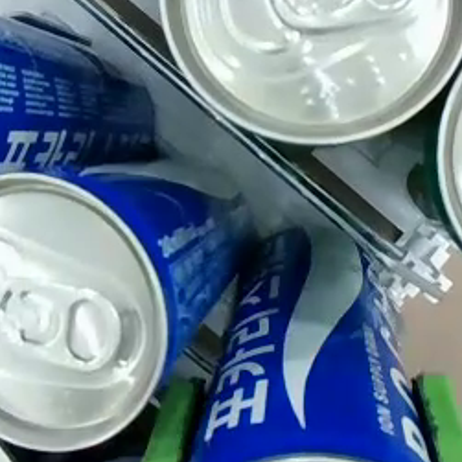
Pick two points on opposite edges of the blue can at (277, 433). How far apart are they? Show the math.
True size ~ 4.3 cm
Edges: (194, 433), (422, 433)
Apparent size = 422 - 194 = 228 px
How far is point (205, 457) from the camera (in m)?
0.108
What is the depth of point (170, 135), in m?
0.242
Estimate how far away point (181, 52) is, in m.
0.104
